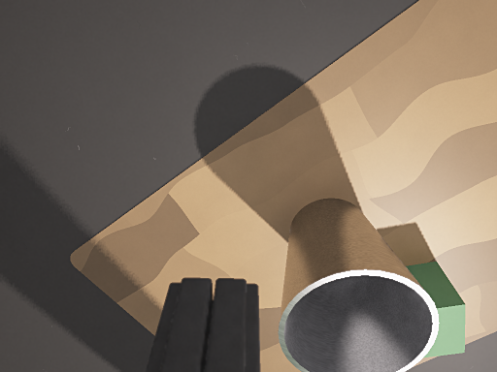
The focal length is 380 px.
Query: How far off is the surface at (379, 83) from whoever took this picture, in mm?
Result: 230 millimeters
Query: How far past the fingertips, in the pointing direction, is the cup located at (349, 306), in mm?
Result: 99 millimeters
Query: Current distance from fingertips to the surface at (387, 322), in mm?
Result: 155 millimeters
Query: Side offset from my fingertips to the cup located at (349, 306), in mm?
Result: right: 76 millimeters
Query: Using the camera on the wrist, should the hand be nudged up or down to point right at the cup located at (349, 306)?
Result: down
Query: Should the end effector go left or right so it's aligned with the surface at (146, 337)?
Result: left
